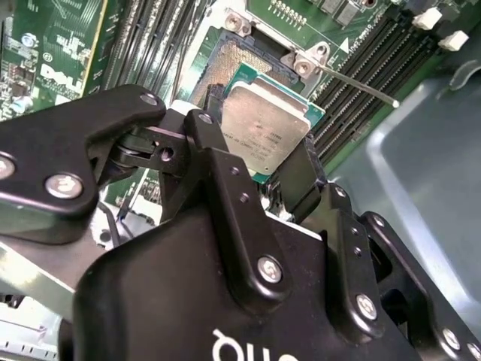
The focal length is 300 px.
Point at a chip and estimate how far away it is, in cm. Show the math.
Position in the image: (267, 124)
Edges: (222, 101), (294, 148)
Size in pixels = sqrt((294 - 222)^2 + (148 - 101)^2) = 86 px
Actual size ≈ 4.3 cm
Distance = focal length * actual size / size in pixels = 300 * 4.3 / 86 = 15.0 cm
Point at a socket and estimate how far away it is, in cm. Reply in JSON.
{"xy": [229, 63], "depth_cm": 17.0}
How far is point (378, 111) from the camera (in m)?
0.19
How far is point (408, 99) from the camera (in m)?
0.18
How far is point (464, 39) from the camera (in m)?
0.15
